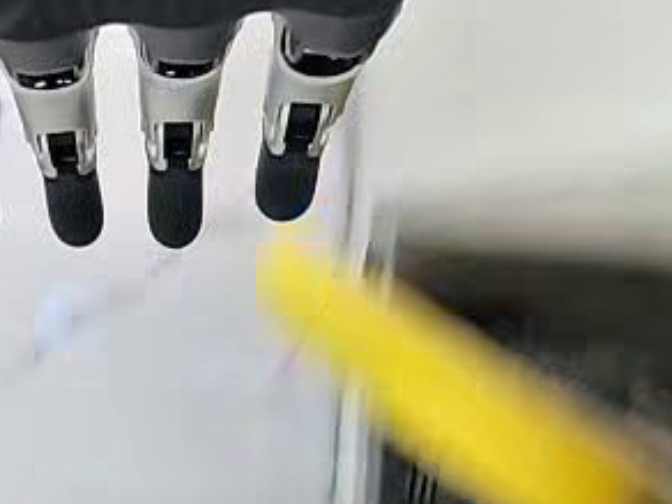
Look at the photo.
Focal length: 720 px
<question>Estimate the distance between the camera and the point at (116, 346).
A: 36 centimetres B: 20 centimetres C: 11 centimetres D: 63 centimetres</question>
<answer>D</answer>
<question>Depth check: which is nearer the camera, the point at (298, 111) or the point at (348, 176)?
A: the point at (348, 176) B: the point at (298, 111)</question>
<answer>B</answer>
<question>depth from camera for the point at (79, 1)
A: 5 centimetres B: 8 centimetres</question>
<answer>B</answer>
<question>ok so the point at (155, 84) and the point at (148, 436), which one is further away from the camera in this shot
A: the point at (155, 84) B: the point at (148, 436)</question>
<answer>B</answer>
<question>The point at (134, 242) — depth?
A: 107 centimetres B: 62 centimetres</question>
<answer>B</answer>
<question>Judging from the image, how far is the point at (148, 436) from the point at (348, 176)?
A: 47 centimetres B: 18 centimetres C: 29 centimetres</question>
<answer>C</answer>
